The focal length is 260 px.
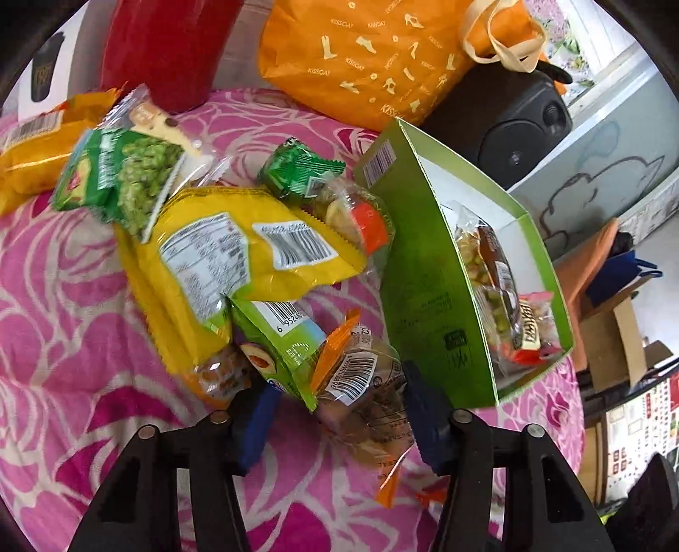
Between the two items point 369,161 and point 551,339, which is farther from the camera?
point 551,339

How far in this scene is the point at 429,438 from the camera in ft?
0.24

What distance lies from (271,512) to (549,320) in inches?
12.49

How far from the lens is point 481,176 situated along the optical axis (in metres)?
0.24

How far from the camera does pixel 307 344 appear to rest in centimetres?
9.5

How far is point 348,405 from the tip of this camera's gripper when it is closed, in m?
0.04

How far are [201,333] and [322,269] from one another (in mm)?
63

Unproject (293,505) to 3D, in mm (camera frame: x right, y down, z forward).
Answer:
(-22, 98, 94)

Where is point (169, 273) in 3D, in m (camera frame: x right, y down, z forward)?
(-0.060, -0.009, 0.077)

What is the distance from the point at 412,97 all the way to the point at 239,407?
1.155 feet

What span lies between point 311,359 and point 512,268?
0.37 meters

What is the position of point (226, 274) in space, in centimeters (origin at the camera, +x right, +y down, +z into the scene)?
(-4.1, -0.8, 8.8)

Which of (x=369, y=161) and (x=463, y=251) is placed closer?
(x=463, y=251)

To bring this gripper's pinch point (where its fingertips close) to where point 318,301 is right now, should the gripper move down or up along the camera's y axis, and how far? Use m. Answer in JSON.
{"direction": "up", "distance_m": 0.033}

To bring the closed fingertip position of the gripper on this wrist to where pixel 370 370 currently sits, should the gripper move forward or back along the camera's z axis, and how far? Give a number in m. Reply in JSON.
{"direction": "back", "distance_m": 0.032}

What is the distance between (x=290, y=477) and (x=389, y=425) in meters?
0.05

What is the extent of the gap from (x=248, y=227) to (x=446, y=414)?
0.340 ft

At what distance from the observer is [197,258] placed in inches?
3.19

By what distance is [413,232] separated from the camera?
0.15m

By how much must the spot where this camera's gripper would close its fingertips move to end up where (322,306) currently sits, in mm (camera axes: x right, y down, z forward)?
(-11, -30, 22)

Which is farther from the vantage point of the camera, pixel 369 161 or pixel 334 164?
pixel 369 161

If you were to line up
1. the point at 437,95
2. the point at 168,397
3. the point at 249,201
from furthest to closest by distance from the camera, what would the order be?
the point at 437,95 > the point at 249,201 > the point at 168,397

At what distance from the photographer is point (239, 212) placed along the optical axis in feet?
0.34

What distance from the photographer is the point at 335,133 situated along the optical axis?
0.770ft

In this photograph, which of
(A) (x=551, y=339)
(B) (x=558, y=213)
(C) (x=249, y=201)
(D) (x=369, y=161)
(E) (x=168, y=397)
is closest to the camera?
(E) (x=168, y=397)

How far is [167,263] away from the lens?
7.7 centimetres

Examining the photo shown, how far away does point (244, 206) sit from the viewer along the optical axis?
107mm
